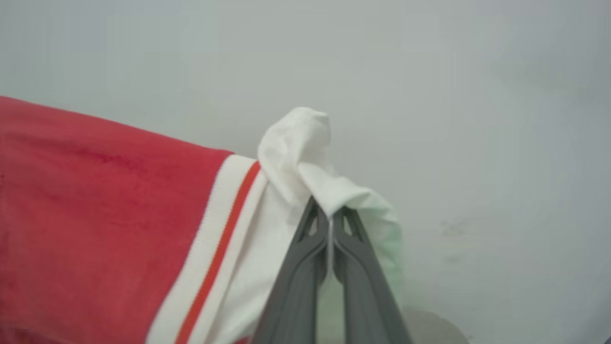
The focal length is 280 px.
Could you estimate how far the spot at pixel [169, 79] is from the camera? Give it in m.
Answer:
Roughly 0.627 metres.
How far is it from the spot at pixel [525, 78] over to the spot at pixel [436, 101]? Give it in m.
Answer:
Roughly 0.161 metres.
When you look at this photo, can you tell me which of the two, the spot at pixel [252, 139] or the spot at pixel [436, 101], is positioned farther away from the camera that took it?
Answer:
The spot at pixel [252, 139].
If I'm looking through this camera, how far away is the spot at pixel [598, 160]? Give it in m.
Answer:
Roughly 0.510 metres.
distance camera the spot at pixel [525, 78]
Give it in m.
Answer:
Roughly 0.487 metres.
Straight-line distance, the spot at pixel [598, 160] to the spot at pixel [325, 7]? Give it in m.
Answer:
Roughly 0.622 metres.
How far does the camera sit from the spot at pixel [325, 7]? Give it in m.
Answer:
Roughly 0.512 metres.
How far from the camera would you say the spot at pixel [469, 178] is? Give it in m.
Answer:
Roughly 0.577 metres.
